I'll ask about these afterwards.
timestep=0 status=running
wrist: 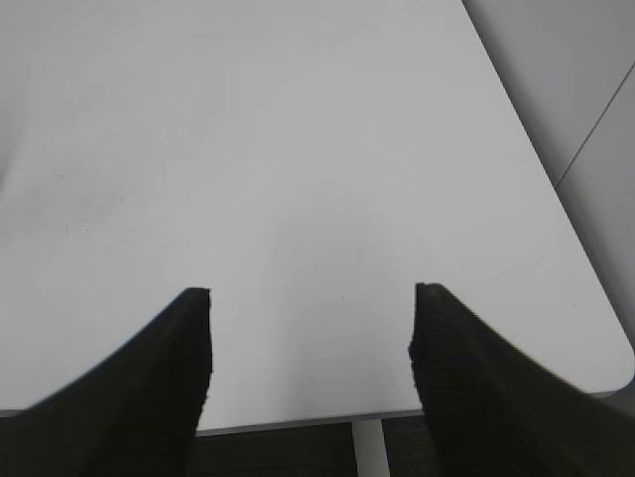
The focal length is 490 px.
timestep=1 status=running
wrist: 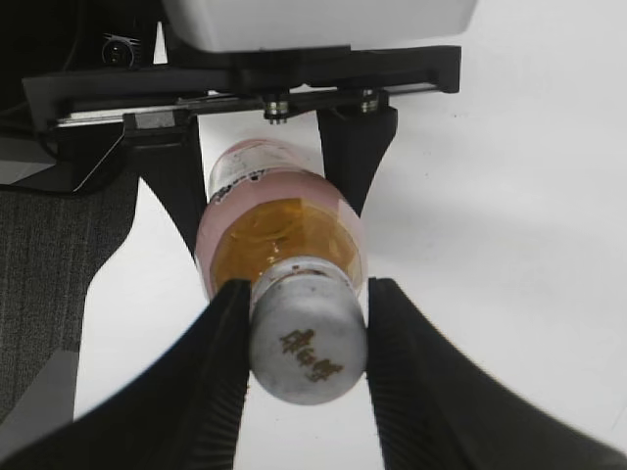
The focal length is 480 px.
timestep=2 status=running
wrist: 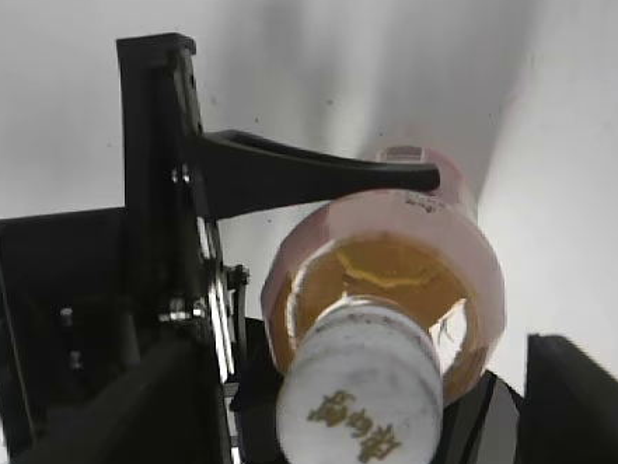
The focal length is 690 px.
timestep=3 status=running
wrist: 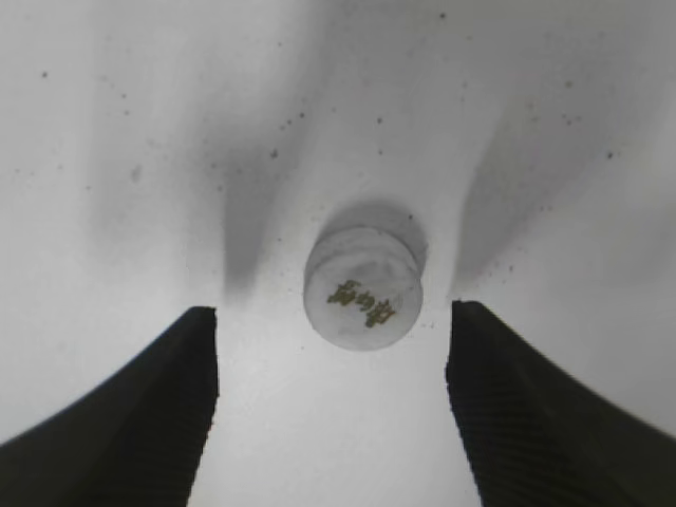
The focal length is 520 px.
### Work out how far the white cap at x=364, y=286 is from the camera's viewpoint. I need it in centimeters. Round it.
12

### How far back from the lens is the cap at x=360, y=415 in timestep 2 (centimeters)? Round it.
12

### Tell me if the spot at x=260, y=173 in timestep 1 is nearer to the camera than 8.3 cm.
no

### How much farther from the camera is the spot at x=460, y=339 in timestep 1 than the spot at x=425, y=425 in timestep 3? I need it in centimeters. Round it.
22

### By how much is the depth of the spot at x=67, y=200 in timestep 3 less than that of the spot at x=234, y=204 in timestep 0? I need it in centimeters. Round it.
31

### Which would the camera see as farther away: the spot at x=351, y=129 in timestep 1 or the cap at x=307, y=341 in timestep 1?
spot at x=351, y=129 in timestep 1

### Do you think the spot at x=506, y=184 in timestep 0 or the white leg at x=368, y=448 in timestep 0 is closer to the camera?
spot at x=506, y=184 in timestep 0

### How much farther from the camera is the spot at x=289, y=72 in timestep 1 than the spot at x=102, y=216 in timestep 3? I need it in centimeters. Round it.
2

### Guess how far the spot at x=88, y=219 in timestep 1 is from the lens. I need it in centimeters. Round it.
93

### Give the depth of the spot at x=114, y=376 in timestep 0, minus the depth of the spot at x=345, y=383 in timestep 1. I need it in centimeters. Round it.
-4

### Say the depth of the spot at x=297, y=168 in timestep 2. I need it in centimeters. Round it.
20

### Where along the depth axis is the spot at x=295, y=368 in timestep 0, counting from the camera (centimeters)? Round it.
35

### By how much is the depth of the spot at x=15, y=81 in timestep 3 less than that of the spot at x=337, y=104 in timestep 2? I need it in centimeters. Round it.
21

